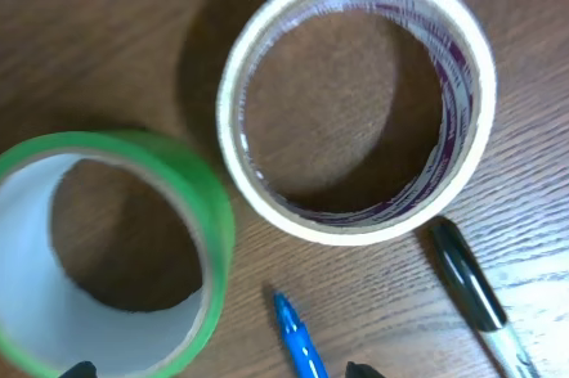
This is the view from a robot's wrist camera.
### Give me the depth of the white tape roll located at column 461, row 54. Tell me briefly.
Roughly 5.2 inches.

